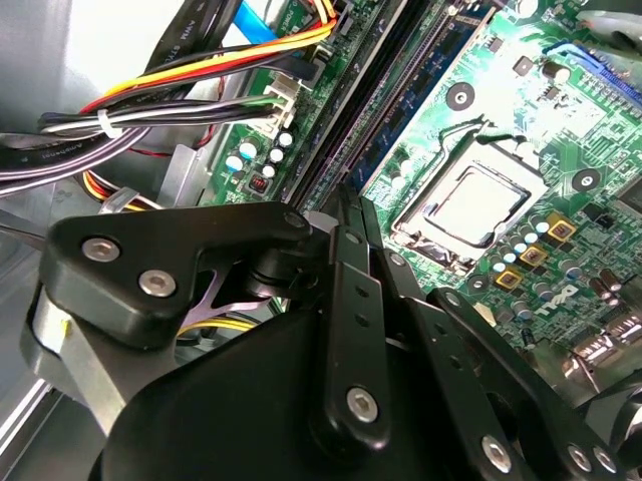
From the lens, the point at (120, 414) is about 56 millimeters away.
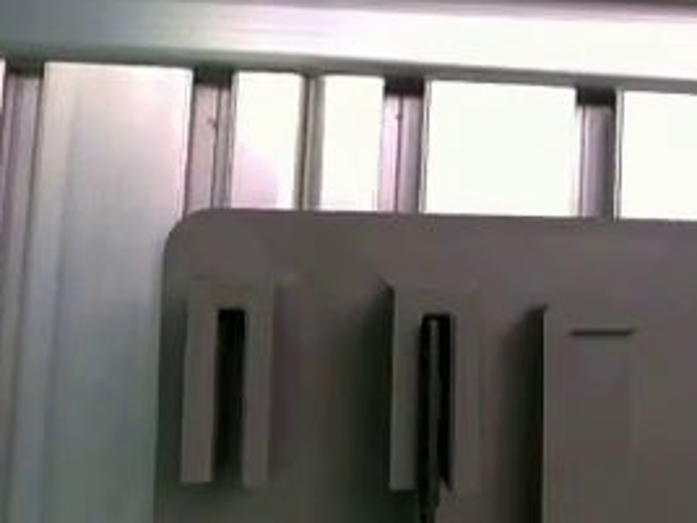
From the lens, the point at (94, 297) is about 206 millimeters away.
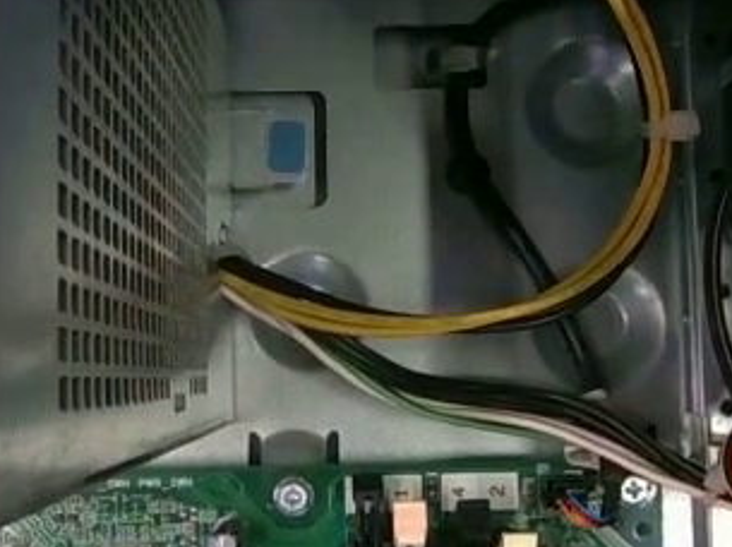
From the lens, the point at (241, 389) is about 213 millimeters away.
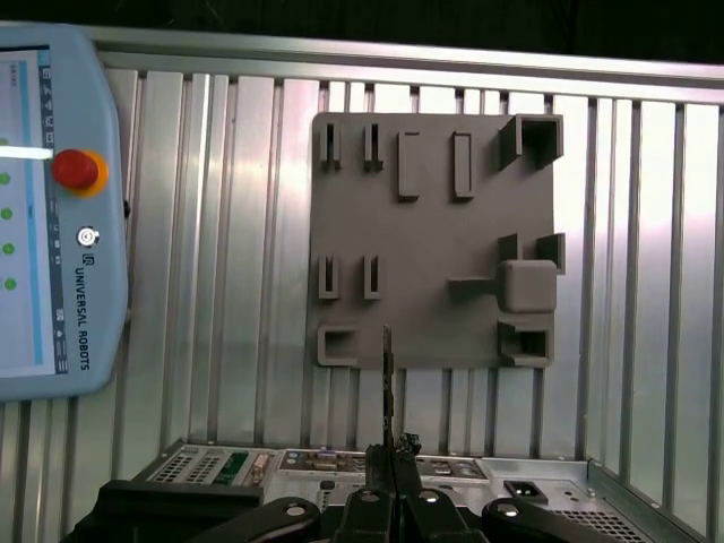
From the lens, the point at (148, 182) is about 381 millimeters away.
